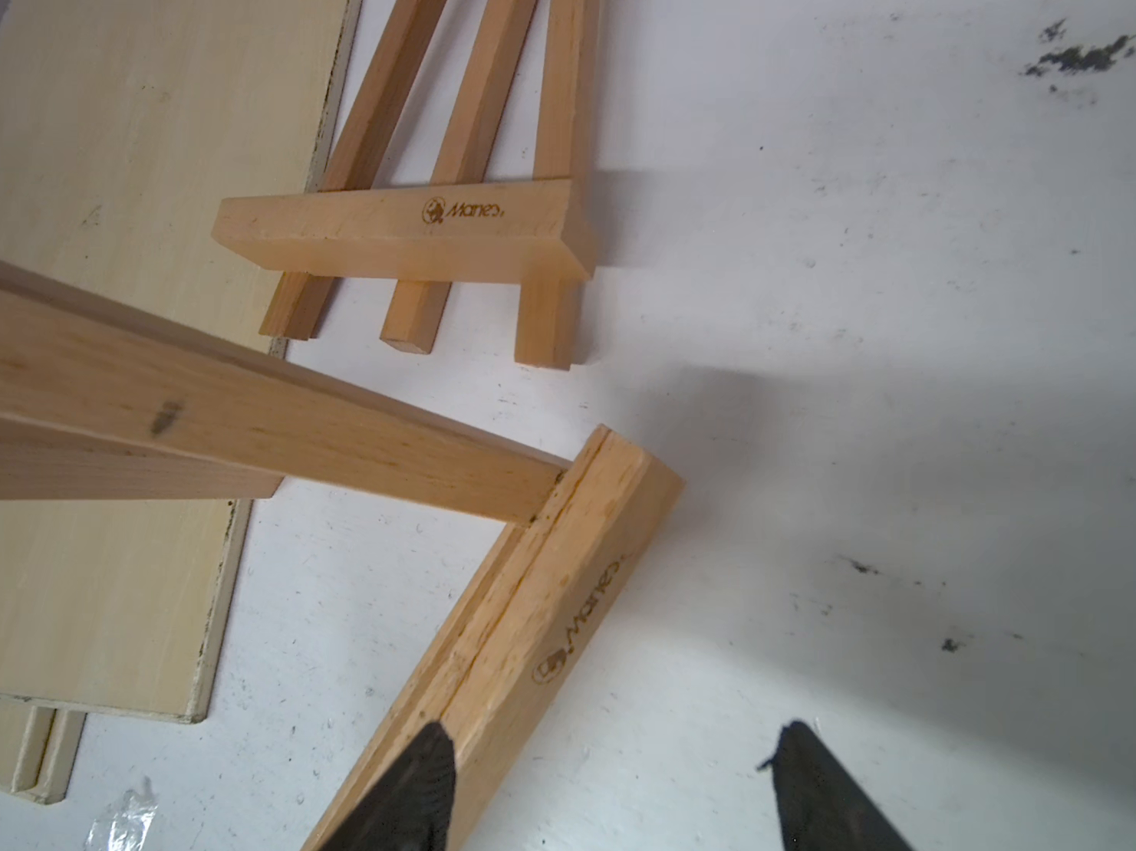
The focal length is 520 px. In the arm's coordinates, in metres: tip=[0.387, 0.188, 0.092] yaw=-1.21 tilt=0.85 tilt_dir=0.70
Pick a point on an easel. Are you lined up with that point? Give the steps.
Easel: pixel (451, 231)
Where the gripper would land, going straight down: (702, 703)
Error right in the image ≈ -0.071 m
Error up in the image ≈ 0.146 m
Image right, in the arm's axes = (cos(yaw), sin(yaw)) = (cos(-1.21), sin(-1.21)) = (0.353, -0.936)
Image up, in the arm's axes = (-sin(yaw), cos(yaw)) = (0.936, 0.353)
Move = error right * image right + error up * image up = -0.071 * (0.353, -0.936) + 0.146 * (0.936, 0.353) = (0.112, 0.118) m
New position = tip + move = (0.387, 0.188) + (0.112, 0.118) = (0.499, 0.306) m
Length of the move = sqrt(0.112^2 + 0.118^2) = 0.163 m
Lined up (within 0.02 m)? 0.163 >= 0.02, so no
